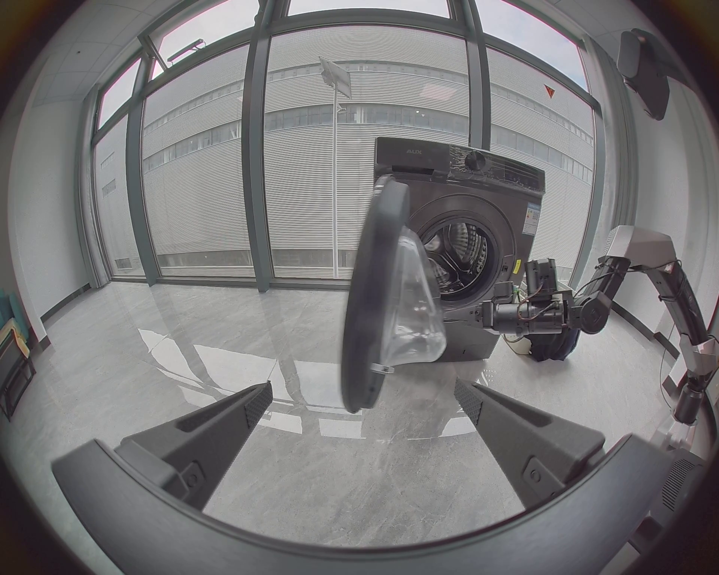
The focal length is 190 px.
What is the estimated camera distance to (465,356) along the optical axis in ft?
2.537

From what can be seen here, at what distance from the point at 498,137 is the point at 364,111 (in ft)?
3.059

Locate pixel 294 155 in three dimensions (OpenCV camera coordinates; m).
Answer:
(-0.425, -0.867, 1.097)

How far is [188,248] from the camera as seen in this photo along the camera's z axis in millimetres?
1384

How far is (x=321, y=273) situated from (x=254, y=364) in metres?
0.849

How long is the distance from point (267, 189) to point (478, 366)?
5.353ft

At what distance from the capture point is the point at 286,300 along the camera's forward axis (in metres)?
1.287

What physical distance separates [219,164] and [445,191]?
5.046ft

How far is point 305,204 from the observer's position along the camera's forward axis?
1241 millimetres

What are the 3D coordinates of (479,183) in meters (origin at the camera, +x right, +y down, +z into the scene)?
(0.354, -0.304, 0.476)

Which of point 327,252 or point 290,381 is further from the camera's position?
point 327,252

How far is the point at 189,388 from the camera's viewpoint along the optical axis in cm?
59.0

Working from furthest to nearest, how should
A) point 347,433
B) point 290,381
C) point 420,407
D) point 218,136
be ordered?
point 218,136 → point 290,381 → point 420,407 → point 347,433

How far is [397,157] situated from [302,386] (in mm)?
838

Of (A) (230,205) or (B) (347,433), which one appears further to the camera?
(A) (230,205)

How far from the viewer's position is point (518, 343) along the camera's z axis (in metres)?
0.806

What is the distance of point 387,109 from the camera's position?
0.940 m

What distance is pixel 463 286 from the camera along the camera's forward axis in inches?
26.90

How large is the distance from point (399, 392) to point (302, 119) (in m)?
1.600

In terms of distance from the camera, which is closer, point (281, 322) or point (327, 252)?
point (281, 322)

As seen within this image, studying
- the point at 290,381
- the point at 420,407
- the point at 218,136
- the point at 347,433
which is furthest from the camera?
the point at 218,136

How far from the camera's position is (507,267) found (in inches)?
23.11

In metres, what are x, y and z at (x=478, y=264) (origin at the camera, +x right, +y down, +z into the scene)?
(0.425, -0.079, 0.624)
